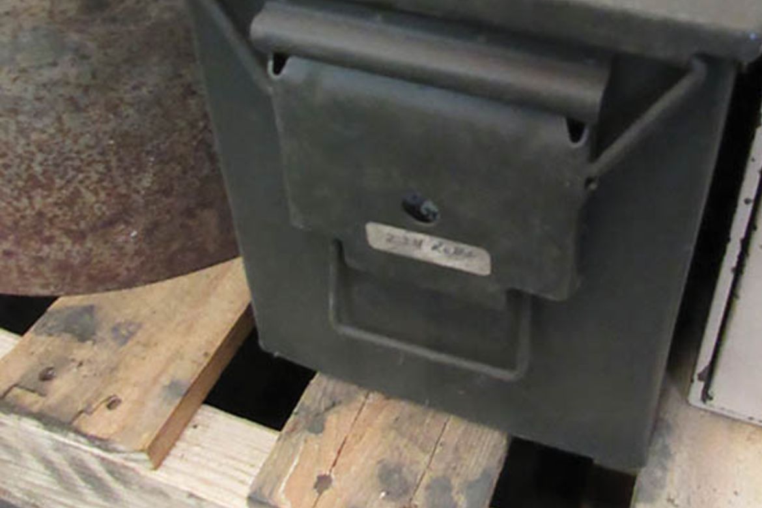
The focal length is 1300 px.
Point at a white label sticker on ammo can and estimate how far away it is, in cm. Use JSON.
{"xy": [429, 249], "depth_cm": 45.4}
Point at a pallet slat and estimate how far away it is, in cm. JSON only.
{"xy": [381, 479], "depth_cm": 52.9}
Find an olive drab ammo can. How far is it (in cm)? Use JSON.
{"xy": [494, 37], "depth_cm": 41.2}
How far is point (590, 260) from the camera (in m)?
0.464
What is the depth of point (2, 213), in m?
0.588
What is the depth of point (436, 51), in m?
0.414
